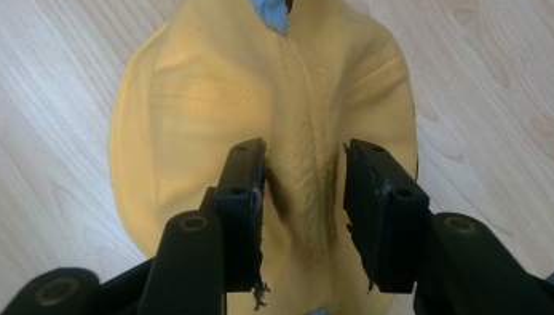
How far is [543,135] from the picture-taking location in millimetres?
250

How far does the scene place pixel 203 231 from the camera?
0.07 m

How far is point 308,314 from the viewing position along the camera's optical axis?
10.6 centimetres

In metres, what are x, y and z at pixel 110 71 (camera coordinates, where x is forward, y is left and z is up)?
(0.208, 0.101, 0.053)

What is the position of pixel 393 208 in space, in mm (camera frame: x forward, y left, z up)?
(75, -25, -11)

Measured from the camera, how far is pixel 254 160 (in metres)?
0.09

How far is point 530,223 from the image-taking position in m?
0.25

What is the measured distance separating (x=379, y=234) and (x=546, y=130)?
244 mm

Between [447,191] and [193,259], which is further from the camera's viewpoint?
[447,191]

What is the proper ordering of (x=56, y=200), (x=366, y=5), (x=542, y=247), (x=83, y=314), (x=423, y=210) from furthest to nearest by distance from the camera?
(x=542, y=247), (x=366, y=5), (x=56, y=200), (x=423, y=210), (x=83, y=314)

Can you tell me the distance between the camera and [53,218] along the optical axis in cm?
20.6

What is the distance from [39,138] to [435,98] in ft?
0.83

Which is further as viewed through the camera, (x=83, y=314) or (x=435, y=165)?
(x=435, y=165)

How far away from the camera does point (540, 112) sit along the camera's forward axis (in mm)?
249

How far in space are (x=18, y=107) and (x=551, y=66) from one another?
1.164 ft

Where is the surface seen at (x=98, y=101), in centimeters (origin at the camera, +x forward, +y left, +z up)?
(20.8, 10.8, 3.4)

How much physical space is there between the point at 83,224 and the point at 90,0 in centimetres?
13.5

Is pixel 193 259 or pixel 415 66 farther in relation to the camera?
pixel 415 66

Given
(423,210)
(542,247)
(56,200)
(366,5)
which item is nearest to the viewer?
(423,210)

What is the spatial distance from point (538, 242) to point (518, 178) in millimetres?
49

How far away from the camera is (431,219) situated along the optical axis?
7.2 cm

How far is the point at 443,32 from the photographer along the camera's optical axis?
0.24 metres

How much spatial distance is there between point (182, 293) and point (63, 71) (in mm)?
202
